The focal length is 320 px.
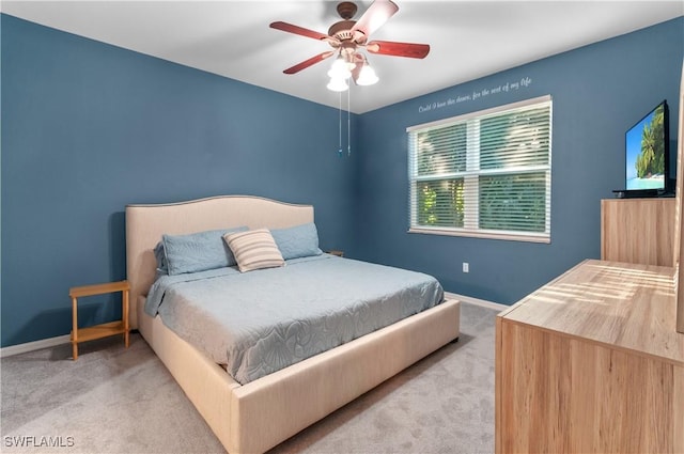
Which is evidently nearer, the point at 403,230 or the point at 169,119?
the point at 169,119

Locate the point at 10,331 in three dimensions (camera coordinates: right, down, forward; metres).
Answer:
(-2.52, 0.80, 2.45)

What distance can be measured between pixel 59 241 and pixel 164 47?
1.85 metres

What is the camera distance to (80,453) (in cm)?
148

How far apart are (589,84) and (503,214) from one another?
134 cm

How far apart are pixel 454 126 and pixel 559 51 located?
1168 mm

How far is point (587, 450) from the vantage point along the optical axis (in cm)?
89

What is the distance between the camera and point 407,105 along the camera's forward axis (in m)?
4.21

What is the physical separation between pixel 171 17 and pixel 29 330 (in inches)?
104

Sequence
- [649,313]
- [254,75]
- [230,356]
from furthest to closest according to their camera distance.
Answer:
[254,75] → [230,356] → [649,313]

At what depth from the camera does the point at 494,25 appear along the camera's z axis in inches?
96.4

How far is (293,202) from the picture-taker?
13.6 feet

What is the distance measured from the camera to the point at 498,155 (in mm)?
3455

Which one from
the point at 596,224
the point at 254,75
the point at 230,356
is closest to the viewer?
the point at 230,356

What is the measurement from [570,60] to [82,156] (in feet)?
14.1

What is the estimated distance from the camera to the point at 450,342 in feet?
8.61

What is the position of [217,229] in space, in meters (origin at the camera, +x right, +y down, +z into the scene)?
(-1.27, 0.02, 3.29)

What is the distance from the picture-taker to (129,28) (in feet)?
8.25

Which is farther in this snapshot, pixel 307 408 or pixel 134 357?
pixel 134 357

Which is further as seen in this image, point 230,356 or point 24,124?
point 24,124

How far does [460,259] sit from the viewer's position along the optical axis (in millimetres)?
3771

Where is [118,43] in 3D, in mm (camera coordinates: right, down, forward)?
(-1908, -1567, 2752)

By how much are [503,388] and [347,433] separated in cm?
94
